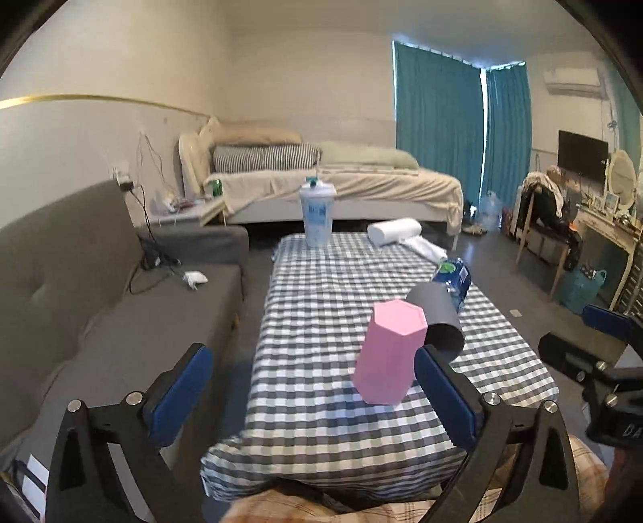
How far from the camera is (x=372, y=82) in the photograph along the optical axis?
2.438 metres

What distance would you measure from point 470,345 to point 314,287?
267mm

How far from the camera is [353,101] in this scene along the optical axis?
2571 millimetres

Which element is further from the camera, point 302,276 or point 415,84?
point 415,84

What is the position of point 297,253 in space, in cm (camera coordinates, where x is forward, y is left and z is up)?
(55.1, 3.5, 5.0)

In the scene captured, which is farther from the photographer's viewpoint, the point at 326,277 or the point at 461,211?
the point at 461,211

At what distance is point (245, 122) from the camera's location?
261.9 cm

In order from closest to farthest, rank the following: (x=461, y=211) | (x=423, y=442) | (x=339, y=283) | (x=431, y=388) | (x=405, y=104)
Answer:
(x=431, y=388) < (x=423, y=442) < (x=339, y=283) < (x=461, y=211) < (x=405, y=104)

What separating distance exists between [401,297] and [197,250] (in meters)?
0.868

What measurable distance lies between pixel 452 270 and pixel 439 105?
3.623 meters

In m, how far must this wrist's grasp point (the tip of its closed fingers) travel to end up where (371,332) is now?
0.092

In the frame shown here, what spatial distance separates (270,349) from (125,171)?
1247mm

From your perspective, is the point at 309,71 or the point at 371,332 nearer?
the point at 371,332

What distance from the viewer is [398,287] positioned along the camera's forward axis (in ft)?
1.382

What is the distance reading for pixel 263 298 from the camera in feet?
4.196

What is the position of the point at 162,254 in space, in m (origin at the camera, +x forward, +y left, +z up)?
(0.955, 0.669, 0.095)

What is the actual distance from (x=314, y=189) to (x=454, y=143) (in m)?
3.544

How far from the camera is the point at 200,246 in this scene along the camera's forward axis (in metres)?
0.961

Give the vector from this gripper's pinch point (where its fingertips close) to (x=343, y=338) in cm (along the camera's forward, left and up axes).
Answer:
(18.5, -4.0, -4.7)

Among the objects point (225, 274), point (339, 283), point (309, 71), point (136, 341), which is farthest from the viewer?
point (309, 71)

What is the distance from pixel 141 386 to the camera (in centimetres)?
43.5

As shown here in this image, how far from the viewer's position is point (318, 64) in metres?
2.306

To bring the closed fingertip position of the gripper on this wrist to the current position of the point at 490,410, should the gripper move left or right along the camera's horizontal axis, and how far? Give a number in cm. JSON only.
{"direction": "right", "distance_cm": 5.7}

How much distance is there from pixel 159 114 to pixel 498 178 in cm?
408.5

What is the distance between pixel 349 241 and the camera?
0.615m

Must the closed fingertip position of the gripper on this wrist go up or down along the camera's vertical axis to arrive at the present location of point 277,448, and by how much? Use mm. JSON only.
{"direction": "down", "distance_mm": 120}

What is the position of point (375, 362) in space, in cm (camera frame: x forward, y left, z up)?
(20.7, -5.7, -7.7)
